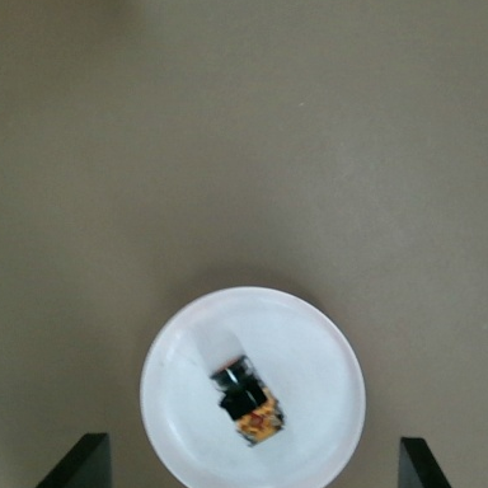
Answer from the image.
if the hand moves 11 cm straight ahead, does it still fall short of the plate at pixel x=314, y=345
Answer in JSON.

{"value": true}

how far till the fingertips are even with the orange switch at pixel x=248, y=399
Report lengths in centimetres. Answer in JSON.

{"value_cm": 22}

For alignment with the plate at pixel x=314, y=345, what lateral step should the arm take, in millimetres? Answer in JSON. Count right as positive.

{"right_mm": 32}

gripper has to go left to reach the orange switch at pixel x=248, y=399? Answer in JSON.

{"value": true}

